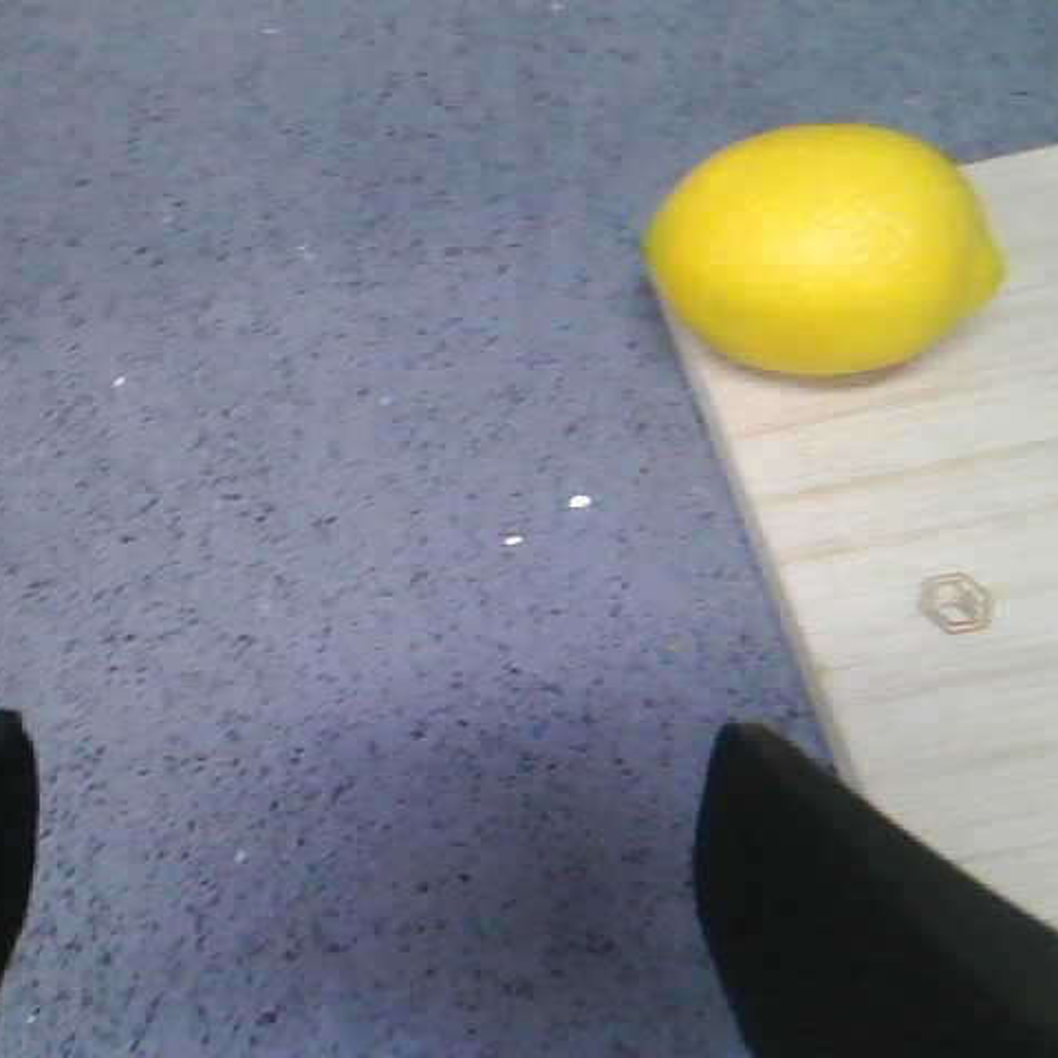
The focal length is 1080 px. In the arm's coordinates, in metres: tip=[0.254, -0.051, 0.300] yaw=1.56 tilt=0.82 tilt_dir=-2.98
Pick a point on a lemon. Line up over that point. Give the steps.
Lemon: pixel (818, 247)
Going straight down, the gripper lands at: (477, 921)
Error right in the image ≈ 0.091 m
Error up in the image ≈ 0.151 m
Image right, in the arm's axes = (cos(yaw), sin(yaw)) = (cos(1.56), sin(1.56)) = (0.011, 1.000)
Image up, in the arm's axes = (-sin(yaw), cos(yaw)) = (-1.000, 0.011)
Move = error right × image right + error up × image up = 0.091 × (0.011, 1.000) + 0.151 × (-1.000, 0.011) = (-0.150, 0.093) m
New position = tip + move = (0.254, -0.051) + (-0.150, 0.093) = (0.104, 0.042) m
Distance to move = √((-0.150)² + 0.093²) = 0.176 m
Already lined up (within 0.02 m)? 0.176 ≥ 0.02, so no
